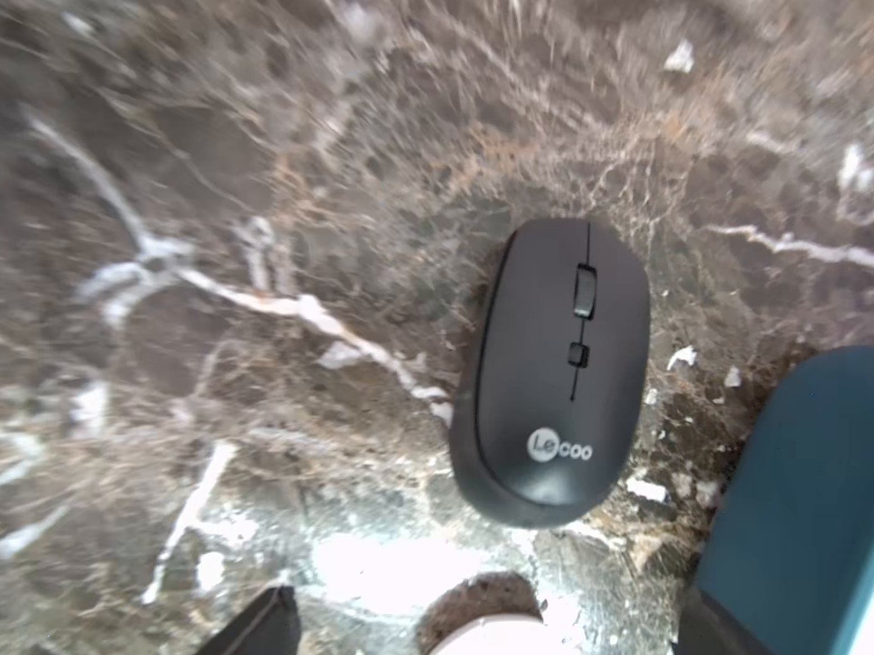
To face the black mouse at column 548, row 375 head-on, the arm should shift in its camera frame up.
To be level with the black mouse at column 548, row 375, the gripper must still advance 0.047 meters.
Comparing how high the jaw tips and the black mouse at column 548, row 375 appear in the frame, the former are lower.
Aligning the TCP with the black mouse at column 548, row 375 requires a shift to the right.
